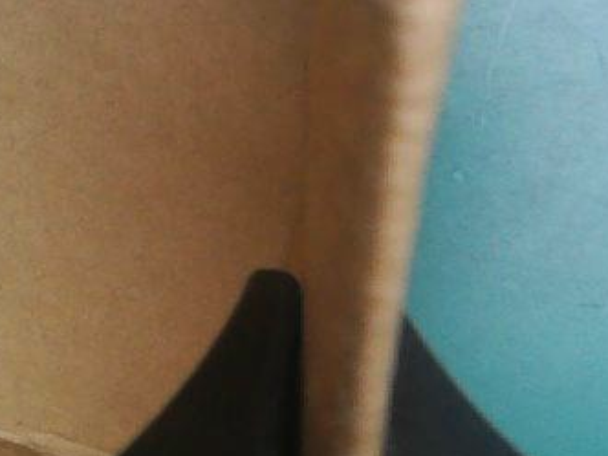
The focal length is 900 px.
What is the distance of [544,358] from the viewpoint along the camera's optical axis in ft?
0.821

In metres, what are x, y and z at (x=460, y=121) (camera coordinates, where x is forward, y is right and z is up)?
(0.235, 0.041, 0.028)

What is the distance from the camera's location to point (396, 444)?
8.3 cm

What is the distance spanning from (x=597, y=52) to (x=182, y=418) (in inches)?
6.96

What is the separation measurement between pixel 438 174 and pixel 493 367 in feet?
0.180

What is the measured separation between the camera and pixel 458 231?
24.3 cm

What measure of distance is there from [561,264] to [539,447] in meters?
0.051

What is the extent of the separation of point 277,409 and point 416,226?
15.1 centimetres

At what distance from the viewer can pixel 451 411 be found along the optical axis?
0.288ft

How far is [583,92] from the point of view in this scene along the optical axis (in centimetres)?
23.1

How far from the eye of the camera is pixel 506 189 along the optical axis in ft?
0.784

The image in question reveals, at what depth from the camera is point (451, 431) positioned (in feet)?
0.277

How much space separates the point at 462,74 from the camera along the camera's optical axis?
23.2 centimetres

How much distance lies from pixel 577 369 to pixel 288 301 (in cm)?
16.1

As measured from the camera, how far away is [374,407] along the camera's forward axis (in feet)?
0.293

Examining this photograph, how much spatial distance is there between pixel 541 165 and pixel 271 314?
0.486 feet

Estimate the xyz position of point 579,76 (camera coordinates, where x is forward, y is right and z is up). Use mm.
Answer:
(230, 71, 39)

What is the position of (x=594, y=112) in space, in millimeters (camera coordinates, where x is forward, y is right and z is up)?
(232, 75, 30)
